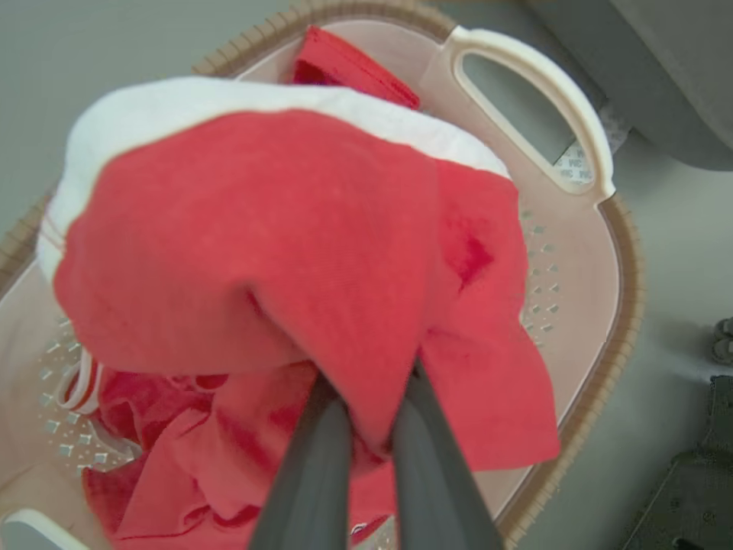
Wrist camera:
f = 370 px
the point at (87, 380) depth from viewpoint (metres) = 0.18
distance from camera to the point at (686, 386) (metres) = 0.38
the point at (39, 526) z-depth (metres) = 0.13
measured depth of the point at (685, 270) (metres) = 0.40
